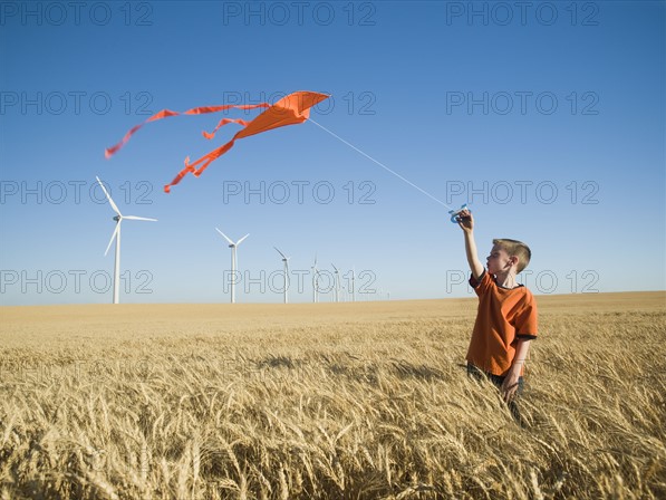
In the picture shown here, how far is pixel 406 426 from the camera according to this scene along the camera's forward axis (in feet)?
10.3

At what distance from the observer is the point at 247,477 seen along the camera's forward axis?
2528 millimetres

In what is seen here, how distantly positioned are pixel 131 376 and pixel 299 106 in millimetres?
4870

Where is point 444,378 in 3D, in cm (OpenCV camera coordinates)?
(151, 175, 582)

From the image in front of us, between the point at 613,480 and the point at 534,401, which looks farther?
the point at 534,401

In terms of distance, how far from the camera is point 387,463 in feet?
7.21

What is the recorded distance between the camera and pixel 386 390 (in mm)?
4578

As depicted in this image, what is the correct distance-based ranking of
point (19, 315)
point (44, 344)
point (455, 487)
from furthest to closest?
1. point (19, 315)
2. point (44, 344)
3. point (455, 487)

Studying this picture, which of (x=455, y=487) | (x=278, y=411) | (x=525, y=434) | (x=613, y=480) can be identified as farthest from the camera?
(x=278, y=411)

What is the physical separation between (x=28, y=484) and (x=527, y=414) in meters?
3.45

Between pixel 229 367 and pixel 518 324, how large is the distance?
4392 millimetres

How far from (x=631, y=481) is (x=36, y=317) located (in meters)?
61.1

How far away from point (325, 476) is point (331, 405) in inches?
48.4

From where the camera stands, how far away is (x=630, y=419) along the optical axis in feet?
11.1

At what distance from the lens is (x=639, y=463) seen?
2236 millimetres

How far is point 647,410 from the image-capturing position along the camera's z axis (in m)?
3.49

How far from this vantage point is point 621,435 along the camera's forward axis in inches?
103

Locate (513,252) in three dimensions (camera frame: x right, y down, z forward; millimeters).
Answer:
(1982, 33, 4713)

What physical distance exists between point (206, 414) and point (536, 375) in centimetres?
443

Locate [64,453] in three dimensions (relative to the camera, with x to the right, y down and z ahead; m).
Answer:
(-1.57, 1.19, 2.51)

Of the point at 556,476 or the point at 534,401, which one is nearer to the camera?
the point at 556,476

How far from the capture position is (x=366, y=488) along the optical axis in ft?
7.41
